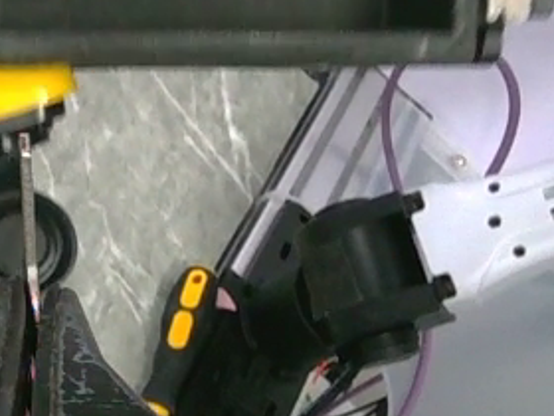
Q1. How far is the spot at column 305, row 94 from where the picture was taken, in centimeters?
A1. 71.7cm

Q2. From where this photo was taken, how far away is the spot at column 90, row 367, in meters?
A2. 0.101m

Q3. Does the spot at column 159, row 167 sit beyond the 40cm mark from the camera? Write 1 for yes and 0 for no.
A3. 1

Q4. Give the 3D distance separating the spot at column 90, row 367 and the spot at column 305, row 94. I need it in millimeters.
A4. 627mm

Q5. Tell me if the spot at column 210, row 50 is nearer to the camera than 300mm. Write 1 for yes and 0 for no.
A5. 1

